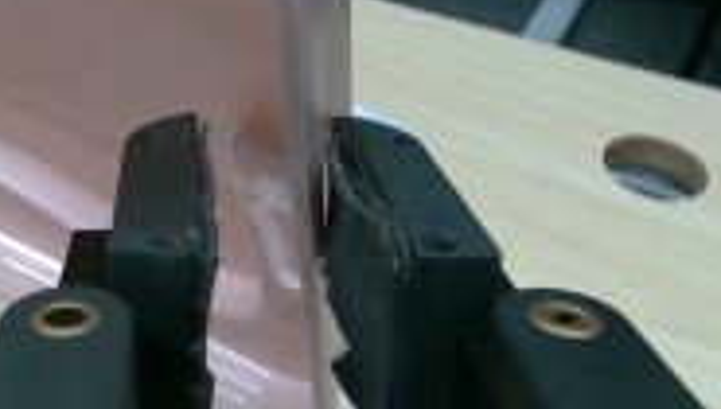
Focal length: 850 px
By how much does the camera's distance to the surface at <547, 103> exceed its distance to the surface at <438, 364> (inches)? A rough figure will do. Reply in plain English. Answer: By about 17 in.
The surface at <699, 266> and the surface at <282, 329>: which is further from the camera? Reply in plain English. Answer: Looks like the surface at <699, 266>.
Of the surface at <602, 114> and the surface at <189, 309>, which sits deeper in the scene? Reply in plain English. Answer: The surface at <602, 114> lies farther out.
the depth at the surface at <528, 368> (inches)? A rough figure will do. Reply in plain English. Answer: I'd say 3 in.
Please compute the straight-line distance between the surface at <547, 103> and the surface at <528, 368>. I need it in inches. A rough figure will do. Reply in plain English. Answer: Approximately 18 in.
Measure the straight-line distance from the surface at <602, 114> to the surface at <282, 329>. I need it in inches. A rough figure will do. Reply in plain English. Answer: It comes to 14 in.
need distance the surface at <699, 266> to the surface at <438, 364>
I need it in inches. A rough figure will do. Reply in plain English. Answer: They're about 15 in apart.
